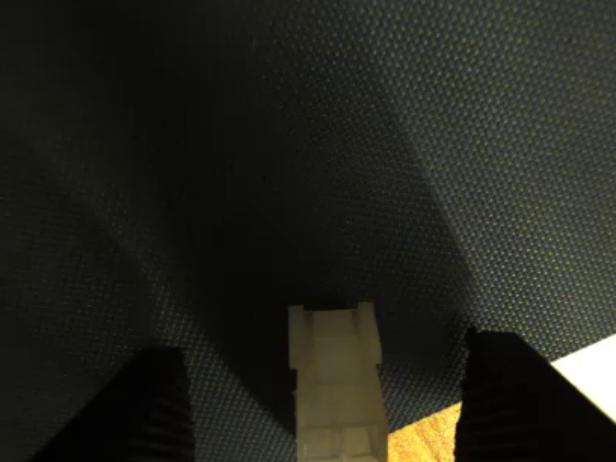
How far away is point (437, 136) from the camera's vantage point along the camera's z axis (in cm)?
12.0

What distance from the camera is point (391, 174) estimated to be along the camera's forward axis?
0.121 meters

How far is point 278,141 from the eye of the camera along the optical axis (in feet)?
0.391

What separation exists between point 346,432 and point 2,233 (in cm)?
5.4

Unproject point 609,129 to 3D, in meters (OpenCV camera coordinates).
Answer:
(0.039, -0.013, 0.120)

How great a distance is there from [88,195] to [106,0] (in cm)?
2.5

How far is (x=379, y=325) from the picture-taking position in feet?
0.426

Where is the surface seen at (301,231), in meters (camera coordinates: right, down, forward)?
(-0.001, 0.000, 0.124)

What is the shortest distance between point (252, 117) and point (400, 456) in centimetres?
6.5

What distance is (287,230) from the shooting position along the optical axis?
0.124 metres

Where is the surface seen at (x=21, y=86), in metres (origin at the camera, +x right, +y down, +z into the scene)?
(-0.035, -0.018, 0.115)

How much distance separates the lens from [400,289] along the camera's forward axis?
5.05 inches

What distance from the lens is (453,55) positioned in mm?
115

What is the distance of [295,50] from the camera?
0.377ft

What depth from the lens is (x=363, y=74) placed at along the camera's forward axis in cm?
11.6

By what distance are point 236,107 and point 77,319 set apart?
3.8 cm

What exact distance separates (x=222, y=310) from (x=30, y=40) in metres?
0.043

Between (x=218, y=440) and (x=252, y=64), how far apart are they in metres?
0.058
